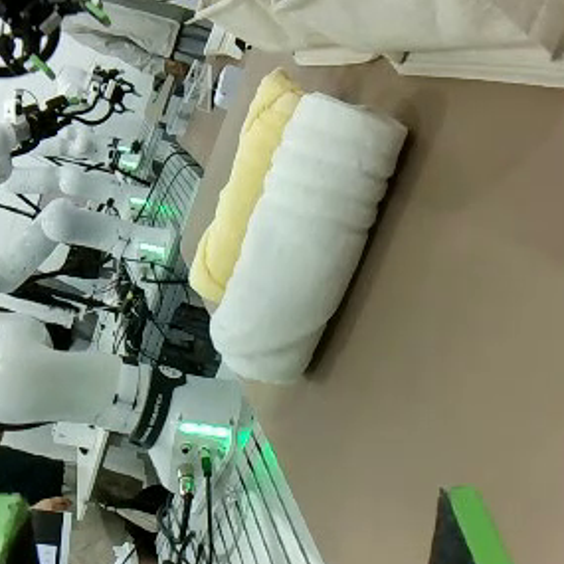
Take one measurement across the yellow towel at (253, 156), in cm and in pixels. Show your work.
Physical size ≈ 22.0 cm
Edges: (200, 294), (286, 73)
Apparent size = √((286 - 200)² + (294 - 73)²) = 237 px
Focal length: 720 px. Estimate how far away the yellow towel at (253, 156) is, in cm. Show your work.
Distance from the camera = focal length × physical size / apparent size = 720 × 22.0 / 237 = 66.8 cm
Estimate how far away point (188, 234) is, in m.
1.142
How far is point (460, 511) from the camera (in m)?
0.134
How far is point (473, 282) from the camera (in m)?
0.377
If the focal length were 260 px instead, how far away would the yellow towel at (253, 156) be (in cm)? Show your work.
Distance from the camera = focal length × physical size / apparent size = 260 × 22.0 / 237 = 24.1 cm
